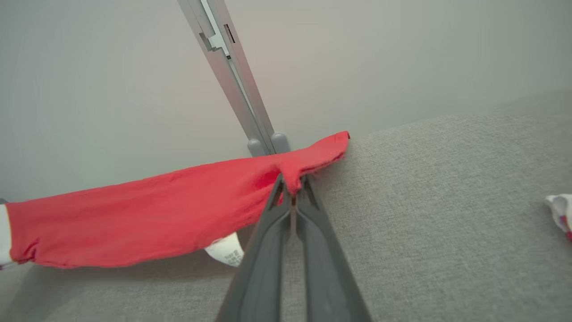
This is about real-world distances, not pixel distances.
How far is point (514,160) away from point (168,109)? 24 in
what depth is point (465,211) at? 6 in
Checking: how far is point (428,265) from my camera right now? 6 in
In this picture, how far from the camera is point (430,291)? 5 in
